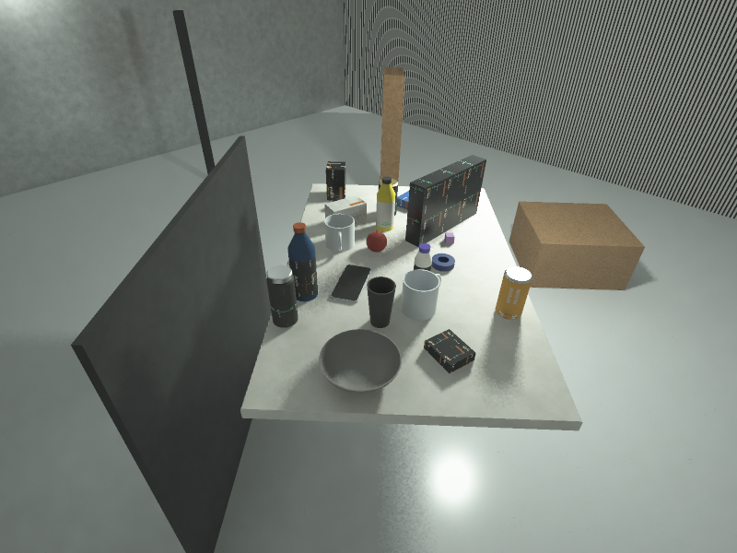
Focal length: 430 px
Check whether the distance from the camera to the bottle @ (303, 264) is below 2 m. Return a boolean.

true

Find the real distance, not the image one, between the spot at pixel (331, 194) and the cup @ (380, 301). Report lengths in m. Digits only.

0.71

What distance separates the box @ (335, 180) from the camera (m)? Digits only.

1.55

